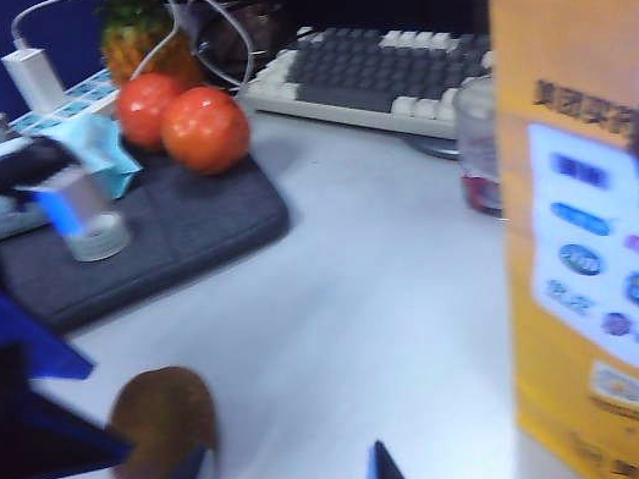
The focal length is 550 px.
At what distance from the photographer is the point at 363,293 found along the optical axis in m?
0.404

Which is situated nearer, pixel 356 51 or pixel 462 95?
pixel 462 95

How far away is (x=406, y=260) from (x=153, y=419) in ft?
0.691

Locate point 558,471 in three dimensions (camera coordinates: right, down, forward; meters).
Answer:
(0.122, 0.118, 0.281)

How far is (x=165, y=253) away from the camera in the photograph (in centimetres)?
45.1

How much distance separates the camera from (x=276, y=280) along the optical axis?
1.427ft

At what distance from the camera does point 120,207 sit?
516mm

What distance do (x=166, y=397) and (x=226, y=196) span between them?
0.739 ft

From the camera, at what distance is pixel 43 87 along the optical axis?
684mm

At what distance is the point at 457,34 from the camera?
579 millimetres

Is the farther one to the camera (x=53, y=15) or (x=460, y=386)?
(x=53, y=15)

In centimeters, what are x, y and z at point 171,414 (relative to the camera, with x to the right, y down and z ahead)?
(-7.8, 9.3, 30.0)

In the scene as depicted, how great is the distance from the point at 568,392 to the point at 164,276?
30.8cm

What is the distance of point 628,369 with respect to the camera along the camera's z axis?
0.200 metres

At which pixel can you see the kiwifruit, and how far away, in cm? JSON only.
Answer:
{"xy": [166, 427], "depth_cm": 29.6}

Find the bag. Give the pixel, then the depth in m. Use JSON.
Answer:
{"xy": [617, 251], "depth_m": 0.174}

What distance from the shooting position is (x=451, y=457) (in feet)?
0.978

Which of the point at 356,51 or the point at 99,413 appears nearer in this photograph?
the point at 99,413

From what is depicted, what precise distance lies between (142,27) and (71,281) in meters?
0.308
